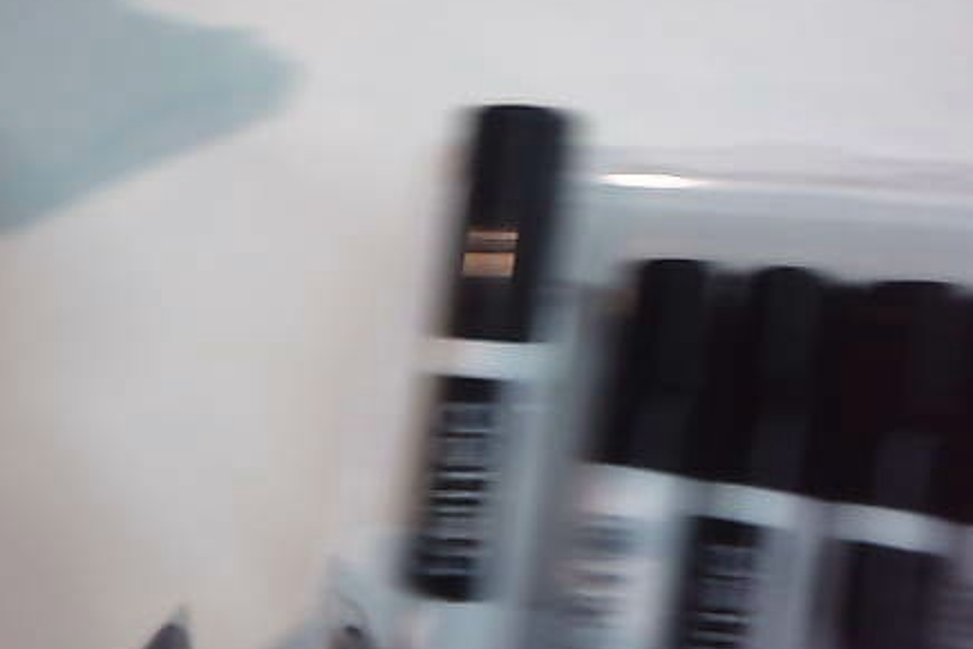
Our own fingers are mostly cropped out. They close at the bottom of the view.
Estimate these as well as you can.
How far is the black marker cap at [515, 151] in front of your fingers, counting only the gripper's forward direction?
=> 8.1 cm from the fingertips.
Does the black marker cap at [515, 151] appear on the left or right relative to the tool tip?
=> For the black marker cap at [515, 151], it's right.
